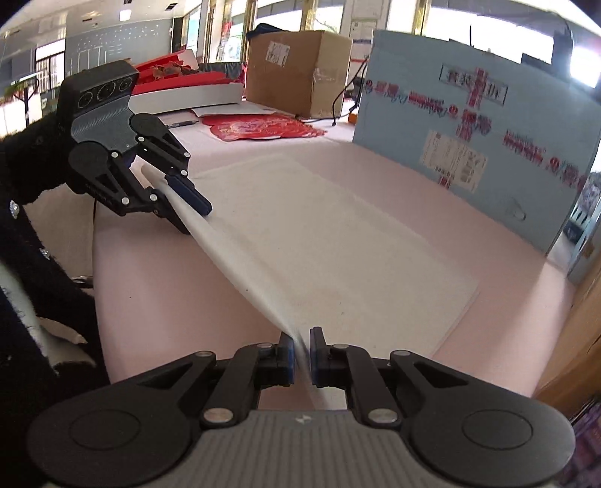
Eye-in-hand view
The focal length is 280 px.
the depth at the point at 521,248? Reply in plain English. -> Around 13.2 inches.
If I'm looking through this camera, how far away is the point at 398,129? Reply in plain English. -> It's roughly 19.2 inches from the lens.
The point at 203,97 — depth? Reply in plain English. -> Approximately 29.2 inches.
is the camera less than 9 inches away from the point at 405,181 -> No.
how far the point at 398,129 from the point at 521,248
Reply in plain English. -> Close to 12.7 inches.
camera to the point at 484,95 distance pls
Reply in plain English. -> 12.8 inches, roughly.
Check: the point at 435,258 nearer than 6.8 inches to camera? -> No.
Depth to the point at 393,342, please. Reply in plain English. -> I'd estimate 7.5 inches.
